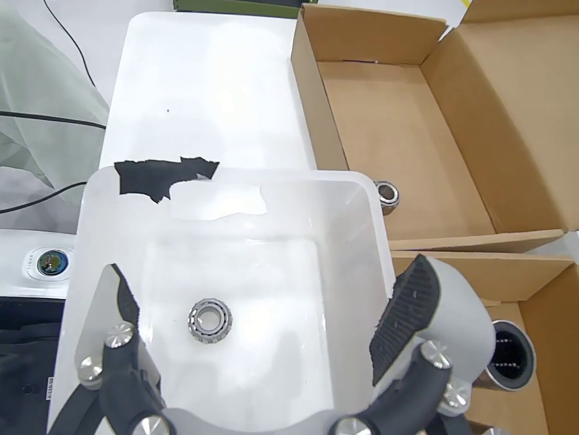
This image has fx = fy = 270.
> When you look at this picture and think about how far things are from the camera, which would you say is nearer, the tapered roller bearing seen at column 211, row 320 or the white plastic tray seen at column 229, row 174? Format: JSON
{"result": "white plastic tray"}
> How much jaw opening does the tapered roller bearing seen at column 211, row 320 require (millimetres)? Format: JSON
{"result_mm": 37}
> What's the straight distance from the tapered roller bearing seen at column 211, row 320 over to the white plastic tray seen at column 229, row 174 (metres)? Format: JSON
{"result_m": 0.123}
